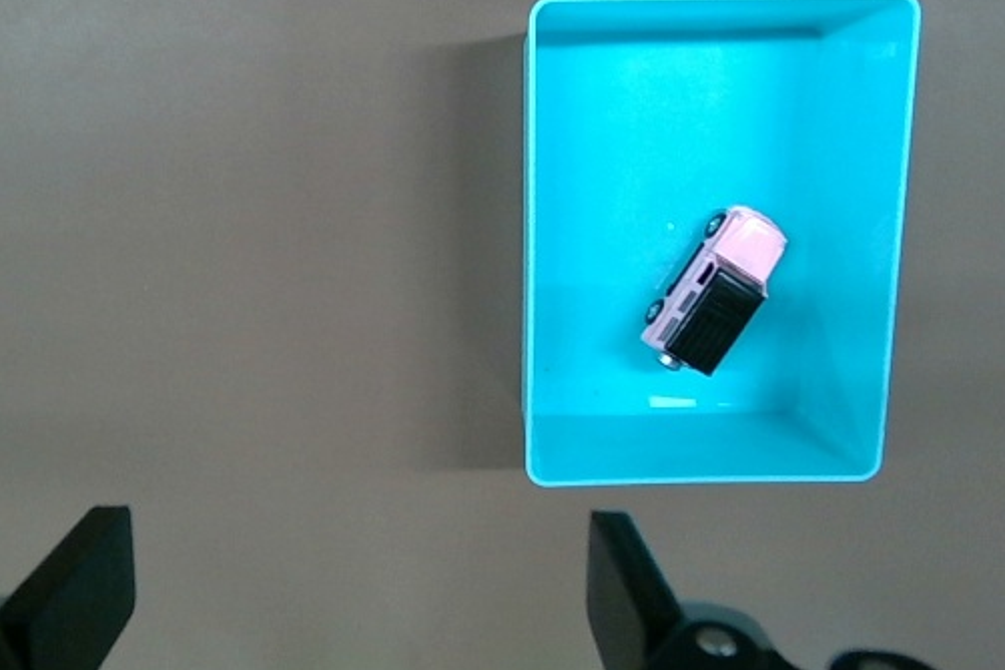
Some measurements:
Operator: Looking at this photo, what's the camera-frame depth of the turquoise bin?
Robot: 21.8 inches
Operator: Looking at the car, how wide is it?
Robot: 2.2 inches
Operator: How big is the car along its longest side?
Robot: 4.9 inches
